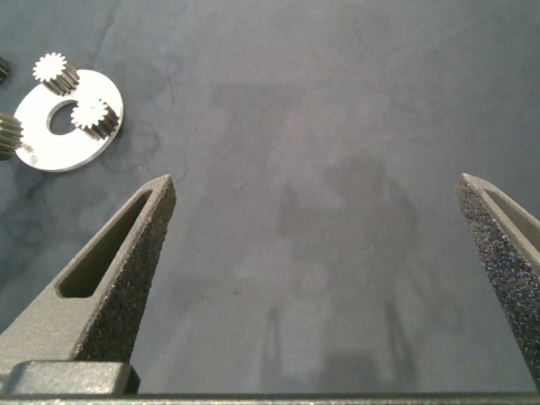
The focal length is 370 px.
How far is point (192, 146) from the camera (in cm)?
38.7
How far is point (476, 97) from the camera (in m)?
0.365
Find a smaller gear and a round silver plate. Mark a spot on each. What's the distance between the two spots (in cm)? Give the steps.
Smaller gear: pixel (55, 71), depth ≈ 40.5 cm
Round silver plate: pixel (53, 152), depth ≈ 39.9 cm
Gap in the image plane ≈ 9.1 cm
Depth gap = 40.5 − 39.9 = 0.6 cm
Distance = √(gap in the image plane² + depth gap²) = √(9.1² + 0.6²) = 9.1 cm
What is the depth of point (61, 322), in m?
0.070
